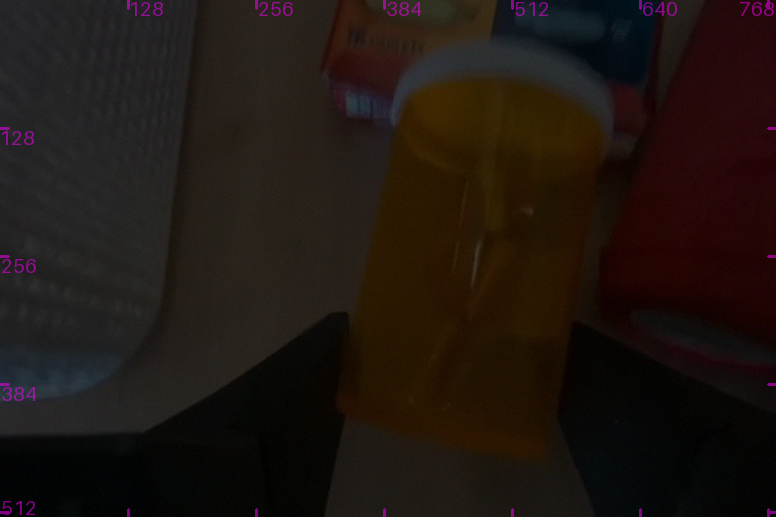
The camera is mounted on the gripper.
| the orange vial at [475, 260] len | 7cm |
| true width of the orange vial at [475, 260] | 4cm |
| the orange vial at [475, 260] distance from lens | 9cm |
